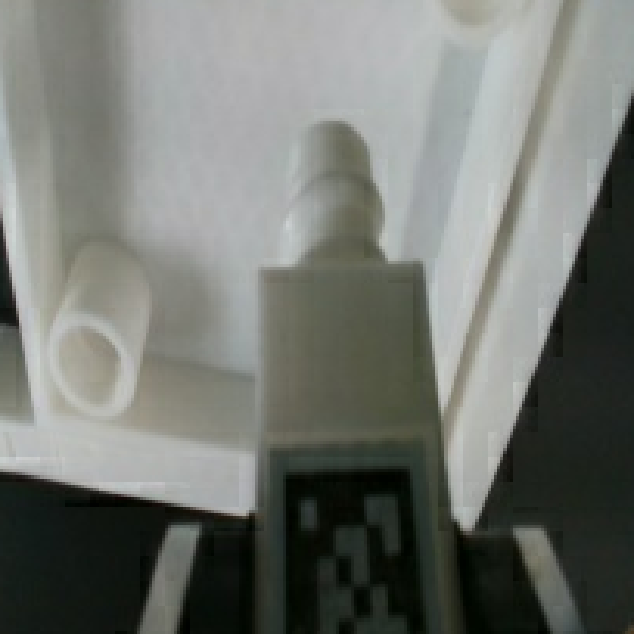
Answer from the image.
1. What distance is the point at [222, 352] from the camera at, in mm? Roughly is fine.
218 mm.
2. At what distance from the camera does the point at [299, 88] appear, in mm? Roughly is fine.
172 mm.
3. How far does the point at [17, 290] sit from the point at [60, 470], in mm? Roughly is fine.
57 mm.
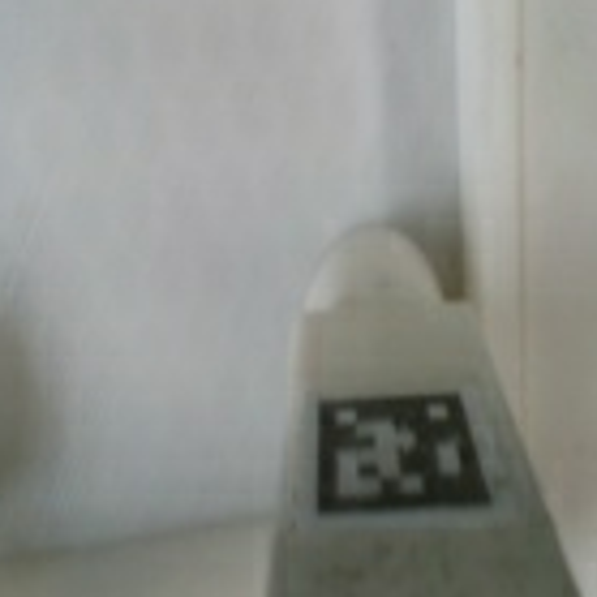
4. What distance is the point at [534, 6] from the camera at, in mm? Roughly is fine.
110 mm.
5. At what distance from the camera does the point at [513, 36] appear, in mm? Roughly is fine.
110 mm.
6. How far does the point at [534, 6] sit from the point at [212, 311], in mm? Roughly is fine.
73 mm.
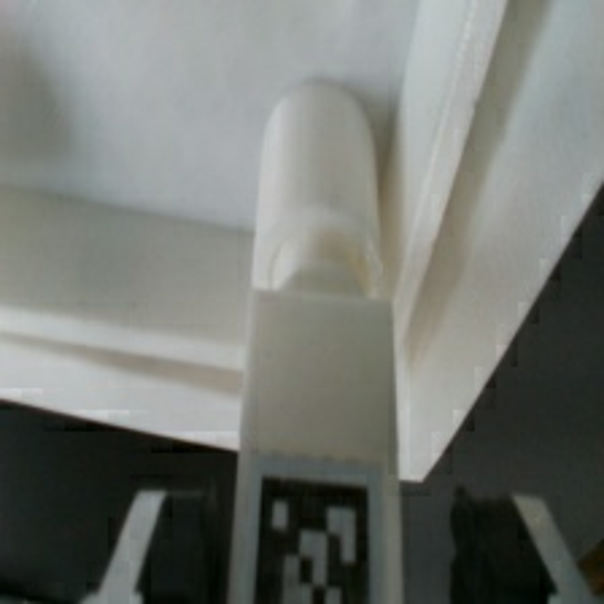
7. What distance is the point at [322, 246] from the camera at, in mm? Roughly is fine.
98 mm.
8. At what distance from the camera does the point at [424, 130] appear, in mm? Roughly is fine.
95 mm.
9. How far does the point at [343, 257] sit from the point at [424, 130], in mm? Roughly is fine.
24 mm.
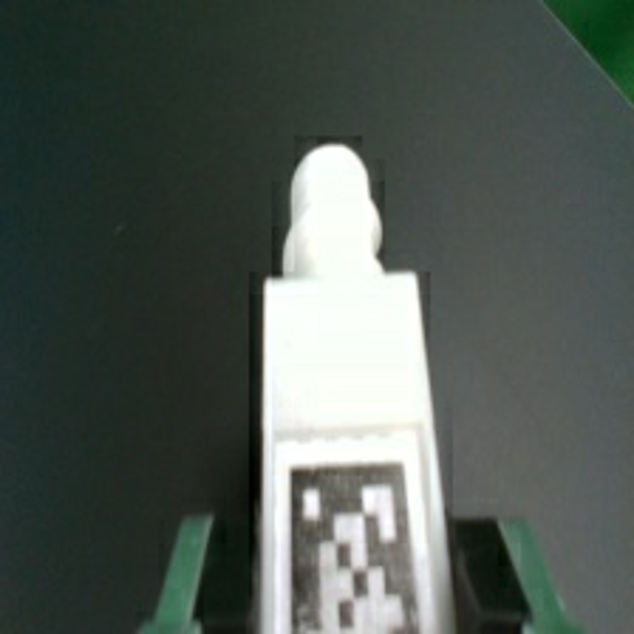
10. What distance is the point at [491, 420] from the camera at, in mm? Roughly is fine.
118 mm.
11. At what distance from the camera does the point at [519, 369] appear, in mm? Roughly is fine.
123 mm.
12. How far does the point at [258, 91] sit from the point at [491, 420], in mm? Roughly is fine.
97 mm.
